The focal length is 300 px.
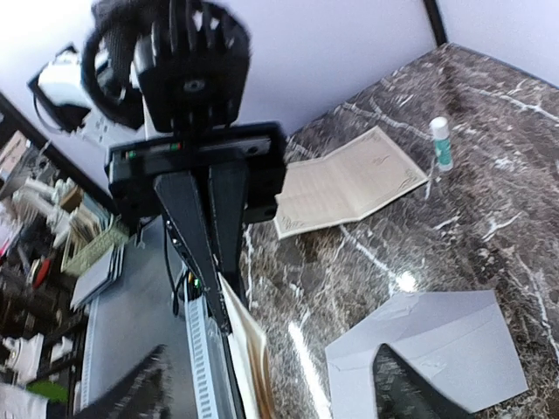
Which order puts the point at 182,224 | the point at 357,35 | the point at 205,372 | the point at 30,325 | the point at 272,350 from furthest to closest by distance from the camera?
the point at 30,325 → the point at 357,35 → the point at 205,372 → the point at 272,350 → the point at 182,224

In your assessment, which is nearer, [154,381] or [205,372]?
[154,381]

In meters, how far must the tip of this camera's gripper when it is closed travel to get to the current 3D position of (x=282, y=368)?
0.311

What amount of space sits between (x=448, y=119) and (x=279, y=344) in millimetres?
481

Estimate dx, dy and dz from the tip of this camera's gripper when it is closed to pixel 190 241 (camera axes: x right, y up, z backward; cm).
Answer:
(-3.7, 3.8, -4.0)

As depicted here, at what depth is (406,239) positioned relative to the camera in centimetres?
38.5

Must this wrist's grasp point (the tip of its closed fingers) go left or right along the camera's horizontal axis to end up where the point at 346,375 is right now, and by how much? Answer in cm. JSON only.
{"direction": "right", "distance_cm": 8.8}

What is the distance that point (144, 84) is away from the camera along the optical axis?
0.306 feet

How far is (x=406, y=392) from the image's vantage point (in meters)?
0.065

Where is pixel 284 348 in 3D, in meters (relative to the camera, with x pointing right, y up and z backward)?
(0.017, -0.189, -0.380)

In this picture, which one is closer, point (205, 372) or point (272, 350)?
point (272, 350)

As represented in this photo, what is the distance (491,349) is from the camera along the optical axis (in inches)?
9.45

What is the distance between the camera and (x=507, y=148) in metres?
0.365

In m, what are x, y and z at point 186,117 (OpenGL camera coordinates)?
(-0.037, 0.041, -0.123)

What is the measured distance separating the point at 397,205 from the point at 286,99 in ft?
1.305

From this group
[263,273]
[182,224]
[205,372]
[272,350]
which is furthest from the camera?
[263,273]

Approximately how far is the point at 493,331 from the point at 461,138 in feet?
1.055

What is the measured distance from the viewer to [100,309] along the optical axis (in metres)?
0.678

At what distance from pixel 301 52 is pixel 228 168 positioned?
591 mm

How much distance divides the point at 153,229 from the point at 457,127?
748 mm

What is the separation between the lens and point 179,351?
46.3cm

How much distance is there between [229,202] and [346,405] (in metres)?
0.291

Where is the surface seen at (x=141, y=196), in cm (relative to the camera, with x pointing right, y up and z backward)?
(-7.3, 0.8, -15.9)

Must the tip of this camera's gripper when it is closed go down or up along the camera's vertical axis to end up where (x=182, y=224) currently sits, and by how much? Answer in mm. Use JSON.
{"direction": "up", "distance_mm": 45}

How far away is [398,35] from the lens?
0.636 metres

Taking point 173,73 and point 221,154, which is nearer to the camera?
point 173,73

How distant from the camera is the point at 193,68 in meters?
0.095
